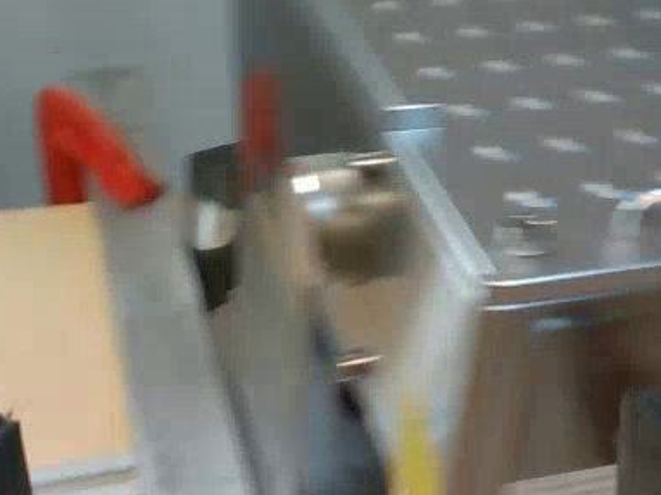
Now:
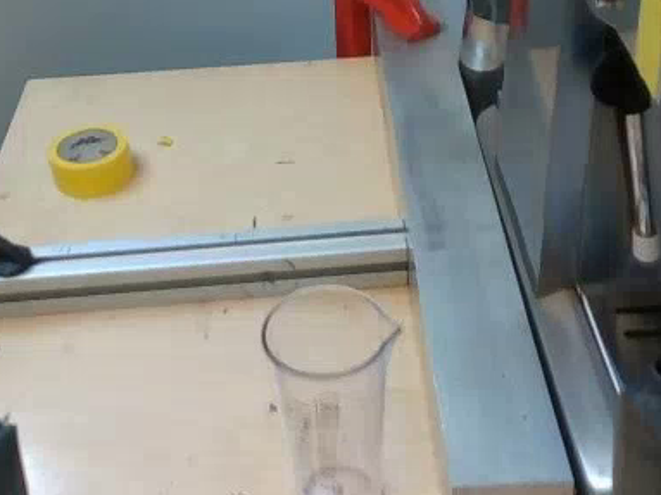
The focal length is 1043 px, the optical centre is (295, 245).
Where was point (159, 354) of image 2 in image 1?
out of view
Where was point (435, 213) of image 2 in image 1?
[166, 460]
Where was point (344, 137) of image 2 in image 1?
[58, 319]
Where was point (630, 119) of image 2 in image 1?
hidden
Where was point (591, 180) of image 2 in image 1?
[340, 473]
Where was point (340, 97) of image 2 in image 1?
[52, 261]
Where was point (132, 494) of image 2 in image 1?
out of view
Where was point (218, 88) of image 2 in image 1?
out of view
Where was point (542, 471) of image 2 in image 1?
out of view
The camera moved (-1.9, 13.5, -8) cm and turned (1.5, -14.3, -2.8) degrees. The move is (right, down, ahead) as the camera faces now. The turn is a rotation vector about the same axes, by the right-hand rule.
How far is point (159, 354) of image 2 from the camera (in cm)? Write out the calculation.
In image 1: out of view, so can't triangulate
Estimated depth ≈ 57.8 cm
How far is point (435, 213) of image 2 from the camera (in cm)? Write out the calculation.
In image 1: (166, 460)
Lens distortion: small
With the camera's turn undone = (166, 460) rotated by (-1.5, 14.3, 2.8) degrees = (416, 488)
Parallax in y = 488 − 213 = 275 px
Pixels from centre = 488 − 245 = 243 px
Depth = (focal length × move down − pixels from centre × move ahead) ÷ parallax = (1043 × 13.5 − 243 × (-8)) ÷ 275 = (14080.5 − (-1944)) ÷ 275 = 16024.5 ÷ 275 = 58.3 cm
